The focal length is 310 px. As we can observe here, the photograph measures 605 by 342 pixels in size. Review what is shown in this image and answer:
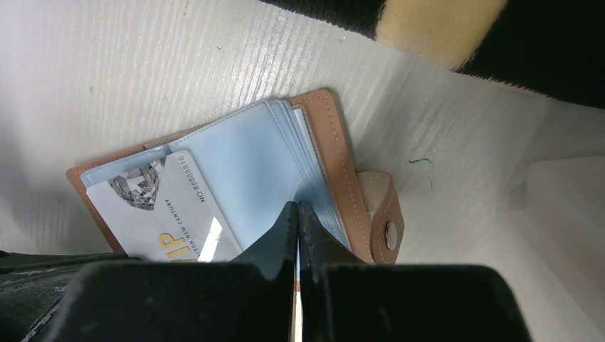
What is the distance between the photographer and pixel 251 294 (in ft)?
0.122

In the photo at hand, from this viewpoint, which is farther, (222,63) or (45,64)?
(45,64)

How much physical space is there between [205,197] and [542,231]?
14.2 cm

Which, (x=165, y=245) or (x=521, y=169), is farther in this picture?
(x=165, y=245)

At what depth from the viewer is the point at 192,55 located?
139 mm

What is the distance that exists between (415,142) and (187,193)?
0.108 m

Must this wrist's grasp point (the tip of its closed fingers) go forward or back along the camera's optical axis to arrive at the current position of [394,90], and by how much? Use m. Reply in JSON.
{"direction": "back", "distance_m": 0.024}

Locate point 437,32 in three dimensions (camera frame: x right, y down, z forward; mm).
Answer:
(44, -45, 98)

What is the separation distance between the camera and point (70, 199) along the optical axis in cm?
19.0

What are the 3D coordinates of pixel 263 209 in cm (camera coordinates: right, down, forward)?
(-1.8, 1.8, 15.0)

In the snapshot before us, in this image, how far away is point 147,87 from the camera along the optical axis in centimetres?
15.0

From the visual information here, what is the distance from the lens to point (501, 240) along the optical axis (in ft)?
0.459

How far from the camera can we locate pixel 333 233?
0.488ft

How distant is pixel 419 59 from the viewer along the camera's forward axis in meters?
0.120

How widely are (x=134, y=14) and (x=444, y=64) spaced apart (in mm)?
134

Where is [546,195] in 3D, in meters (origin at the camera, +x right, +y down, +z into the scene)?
(0.096, 0.009, 0.120)

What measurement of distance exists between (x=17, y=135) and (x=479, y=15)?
239mm

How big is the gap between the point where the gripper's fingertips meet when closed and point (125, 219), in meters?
0.085

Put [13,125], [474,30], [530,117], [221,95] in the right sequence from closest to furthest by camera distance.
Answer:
[474,30]
[530,117]
[221,95]
[13,125]

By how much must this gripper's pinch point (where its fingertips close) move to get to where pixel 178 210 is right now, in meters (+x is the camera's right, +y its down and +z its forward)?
(-0.058, 0.002, 0.001)

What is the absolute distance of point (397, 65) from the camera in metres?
0.122

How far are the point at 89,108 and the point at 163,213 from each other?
71mm

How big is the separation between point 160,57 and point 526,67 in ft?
0.483

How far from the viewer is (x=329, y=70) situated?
0.423ft

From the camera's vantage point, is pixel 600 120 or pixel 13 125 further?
pixel 13 125

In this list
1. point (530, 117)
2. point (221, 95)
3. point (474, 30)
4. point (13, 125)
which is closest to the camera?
point (474, 30)

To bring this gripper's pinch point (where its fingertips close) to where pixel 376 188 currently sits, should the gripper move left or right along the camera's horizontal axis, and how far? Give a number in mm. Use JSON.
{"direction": "right", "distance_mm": 36}
